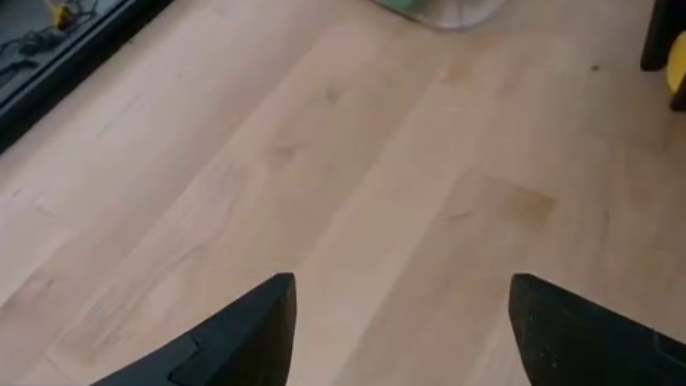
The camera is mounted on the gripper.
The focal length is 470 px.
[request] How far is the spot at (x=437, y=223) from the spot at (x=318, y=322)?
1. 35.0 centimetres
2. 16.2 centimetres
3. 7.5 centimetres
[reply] 3.
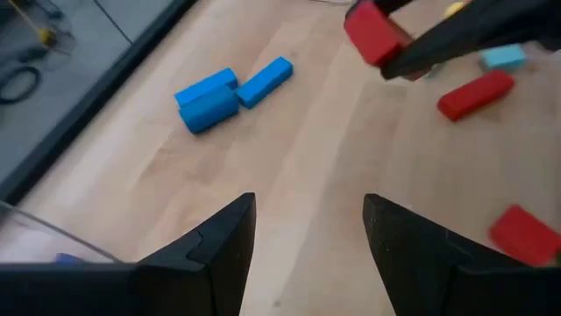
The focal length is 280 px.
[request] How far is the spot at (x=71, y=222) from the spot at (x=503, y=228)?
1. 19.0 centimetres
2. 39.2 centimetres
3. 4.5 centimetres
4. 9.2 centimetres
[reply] 2.
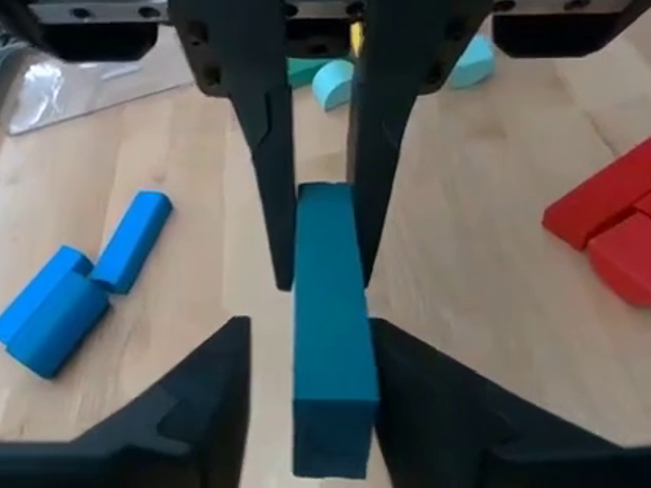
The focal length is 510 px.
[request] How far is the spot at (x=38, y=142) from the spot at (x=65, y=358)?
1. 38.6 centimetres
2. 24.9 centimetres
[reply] 2.
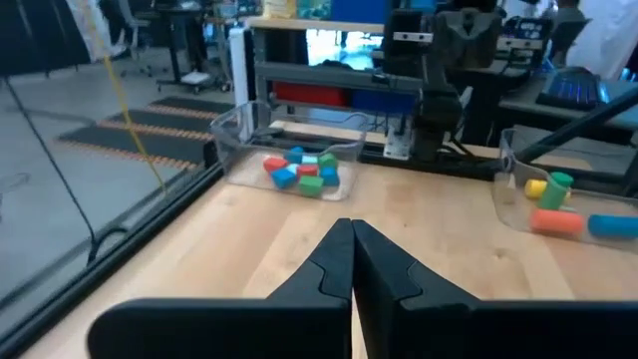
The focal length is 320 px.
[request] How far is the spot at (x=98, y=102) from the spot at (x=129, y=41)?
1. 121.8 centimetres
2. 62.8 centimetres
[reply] 1.
